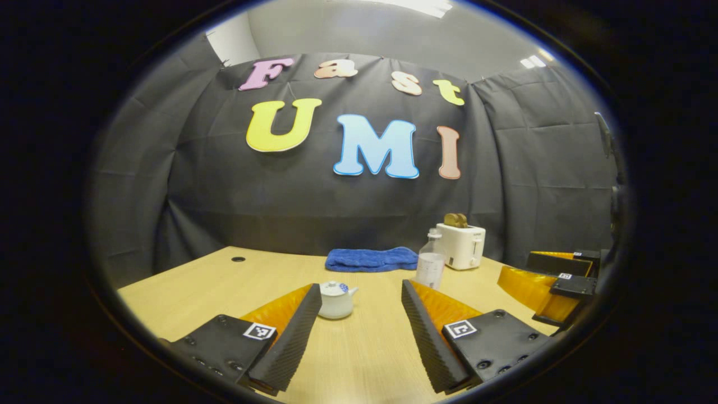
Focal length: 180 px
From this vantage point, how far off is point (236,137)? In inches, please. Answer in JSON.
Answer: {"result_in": 25.1}
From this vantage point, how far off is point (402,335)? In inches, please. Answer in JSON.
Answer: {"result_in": 9.4}
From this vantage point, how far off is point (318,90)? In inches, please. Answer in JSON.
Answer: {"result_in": 28.2}
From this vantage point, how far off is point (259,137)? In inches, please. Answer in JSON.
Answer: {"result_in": 25.7}
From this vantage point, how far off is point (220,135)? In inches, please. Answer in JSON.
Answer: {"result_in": 24.4}
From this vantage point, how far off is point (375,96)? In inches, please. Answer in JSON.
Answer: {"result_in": 29.3}
